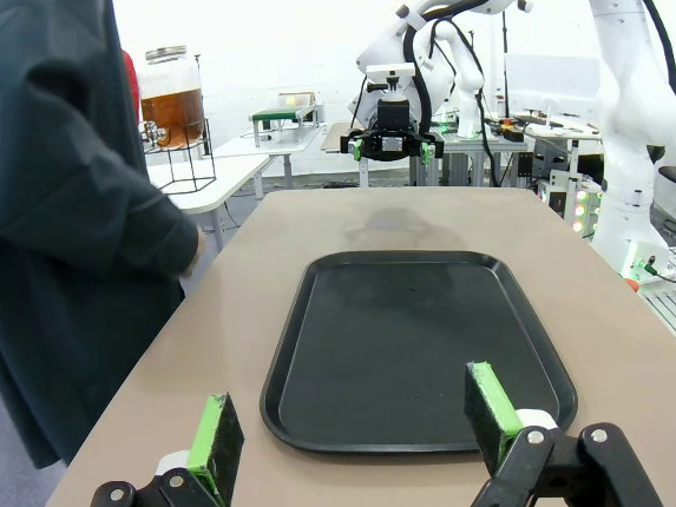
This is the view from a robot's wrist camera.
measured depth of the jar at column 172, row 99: 0.94 m
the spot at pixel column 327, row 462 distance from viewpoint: 0.29 m
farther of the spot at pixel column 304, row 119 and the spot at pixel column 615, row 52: the spot at pixel column 304, row 119
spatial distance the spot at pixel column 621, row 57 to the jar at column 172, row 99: 0.97 m
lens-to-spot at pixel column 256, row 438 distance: 0.32 m
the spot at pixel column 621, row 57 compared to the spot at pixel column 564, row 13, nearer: the spot at pixel column 621, row 57
